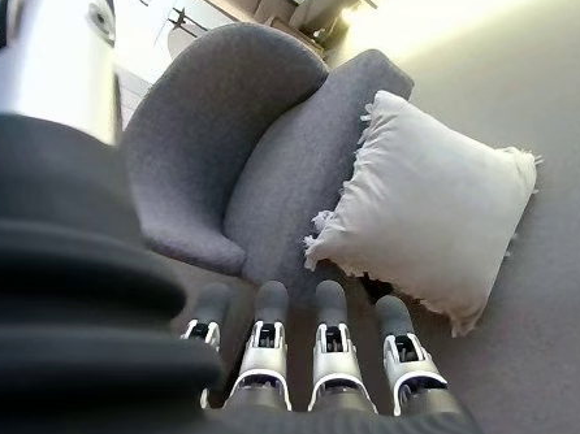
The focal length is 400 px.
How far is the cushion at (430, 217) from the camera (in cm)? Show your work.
Physical size ≈ 33.7 cm
Edge pixels: (345, 180), (508, 252)
Size in pixels = √((508 − 345)² + (252 − 180)²) = 178 px
Distance from the camera = focal length × physical size ÷ size in pixels = 400 × 33.7 ÷ 178 = 75.7 cm
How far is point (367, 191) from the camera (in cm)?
78.5
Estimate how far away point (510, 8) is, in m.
1.155
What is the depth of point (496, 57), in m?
1.115
